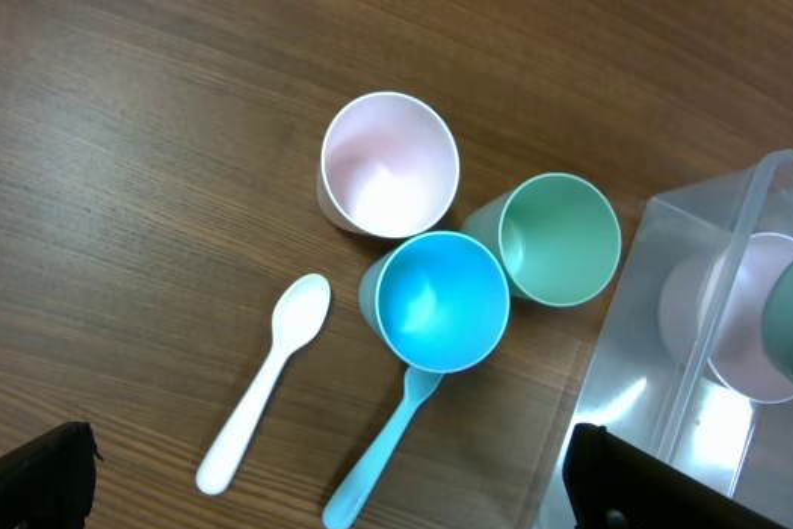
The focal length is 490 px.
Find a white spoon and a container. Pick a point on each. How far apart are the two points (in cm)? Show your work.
White spoon: pixel (299, 312), depth: about 32.7 cm
Container: pixel (736, 440), depth: about 39.2 cm
Gap across the image: about 36.5 cm
Depth gap = 39.2 - 32.7 = 6.5 cm
Distance = sqrt(gap across the image^2 + depth gap^2) = sqrt(36.5^2 + 6.5^2) = 37.1 cm
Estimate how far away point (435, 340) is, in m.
0.308
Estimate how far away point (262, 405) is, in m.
0.322
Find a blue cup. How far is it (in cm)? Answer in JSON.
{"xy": [434, 292], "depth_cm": 33.7}
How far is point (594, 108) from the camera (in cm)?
37.7
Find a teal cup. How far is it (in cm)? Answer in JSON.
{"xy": [549, 228], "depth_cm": 33.4}
